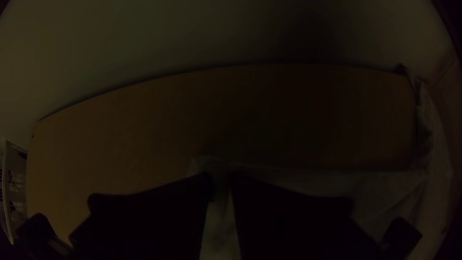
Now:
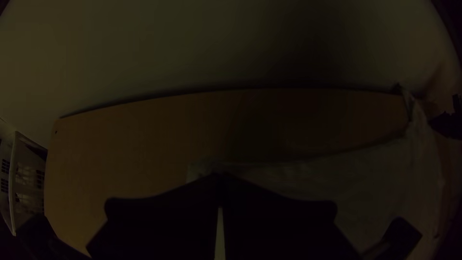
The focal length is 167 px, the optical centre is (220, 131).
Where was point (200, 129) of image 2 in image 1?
[157, 120]
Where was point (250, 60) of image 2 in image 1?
[219, 30]
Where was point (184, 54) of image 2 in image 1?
[135, 31]
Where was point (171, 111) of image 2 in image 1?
[127, 101]
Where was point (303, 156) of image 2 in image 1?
[297, 151]
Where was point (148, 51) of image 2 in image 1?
[97, 35]
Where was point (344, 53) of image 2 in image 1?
[342, 19]
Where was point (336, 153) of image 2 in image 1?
[342, 145]
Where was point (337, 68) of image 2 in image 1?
[334, 38]
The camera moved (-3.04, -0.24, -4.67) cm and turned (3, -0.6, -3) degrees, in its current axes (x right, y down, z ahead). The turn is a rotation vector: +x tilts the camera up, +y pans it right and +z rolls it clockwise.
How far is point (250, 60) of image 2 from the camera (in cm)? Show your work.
Match in image 1: (219, 30)
Lens distortion: too large to triangulate
Estimated depth ≈ 18.7 cm
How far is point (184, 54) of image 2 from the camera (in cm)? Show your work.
Match in image 1: (135, 31)
Lens distortion: too large to triangulate
Estimated depth ≈ 16.9 cm
